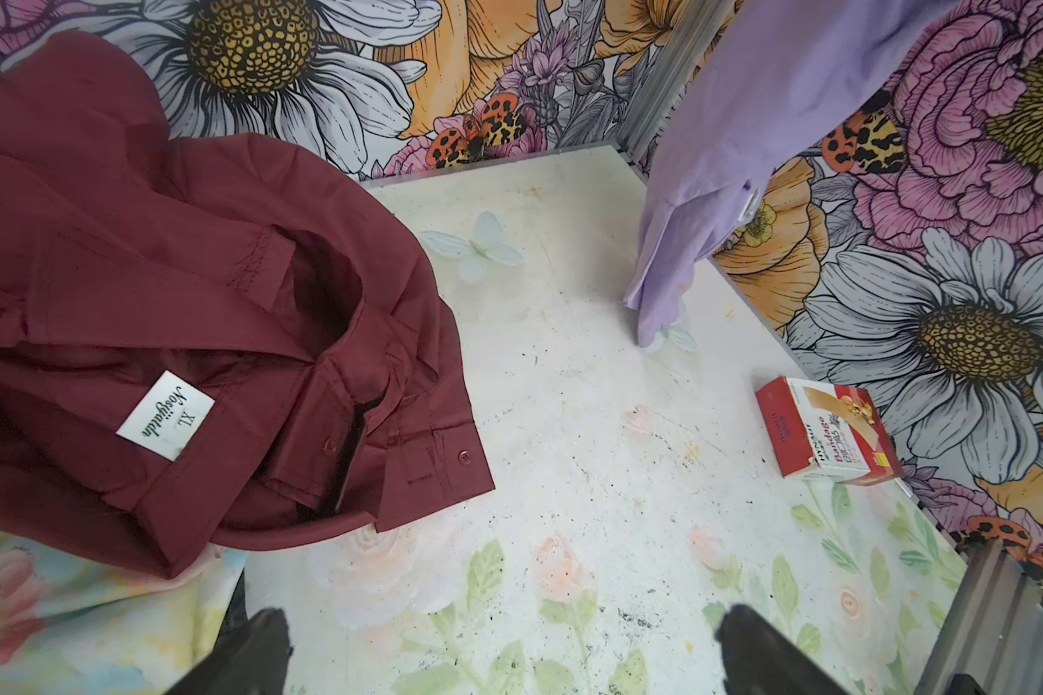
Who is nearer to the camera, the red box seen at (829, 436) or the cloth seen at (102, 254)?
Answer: the cloth
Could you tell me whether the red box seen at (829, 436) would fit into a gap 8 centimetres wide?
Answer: no
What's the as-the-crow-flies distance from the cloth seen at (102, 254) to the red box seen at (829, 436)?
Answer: 61.9 centimetres
